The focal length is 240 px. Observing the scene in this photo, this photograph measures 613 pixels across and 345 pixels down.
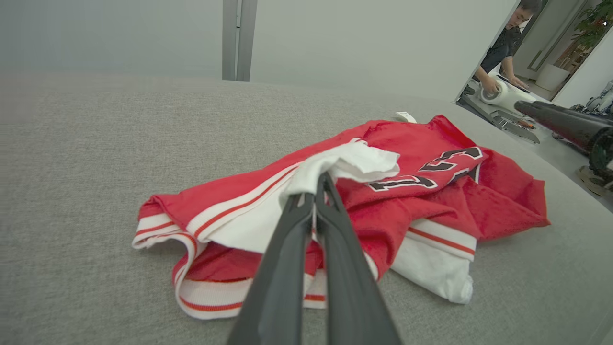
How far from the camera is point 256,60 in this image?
66.6 centimetres

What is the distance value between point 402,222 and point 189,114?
9.68 inches

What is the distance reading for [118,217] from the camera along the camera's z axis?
0.518 ft

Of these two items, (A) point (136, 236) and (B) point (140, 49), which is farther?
(B) point (140, 49)

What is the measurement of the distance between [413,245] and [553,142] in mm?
2523

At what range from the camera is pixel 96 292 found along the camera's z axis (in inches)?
4.93

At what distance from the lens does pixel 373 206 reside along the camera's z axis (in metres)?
0.15

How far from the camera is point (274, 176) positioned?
7.29 inches

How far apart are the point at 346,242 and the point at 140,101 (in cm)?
30.3

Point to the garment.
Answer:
(446, 201)

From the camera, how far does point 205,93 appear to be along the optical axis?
0.32 m

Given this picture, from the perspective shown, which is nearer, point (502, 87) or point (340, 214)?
point (340, 214)

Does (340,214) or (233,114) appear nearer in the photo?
(340,214)

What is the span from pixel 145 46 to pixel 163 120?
1.468 feet

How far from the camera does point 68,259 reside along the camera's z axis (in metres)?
0.13

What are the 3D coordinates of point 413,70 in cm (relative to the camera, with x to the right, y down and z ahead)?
(41.0, -36.3, 89.0)

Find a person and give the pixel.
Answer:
(503, 42)

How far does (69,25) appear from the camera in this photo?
467 millimetres

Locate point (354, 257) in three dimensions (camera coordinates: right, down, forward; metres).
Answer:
(0.014, 0.026, 0.065)
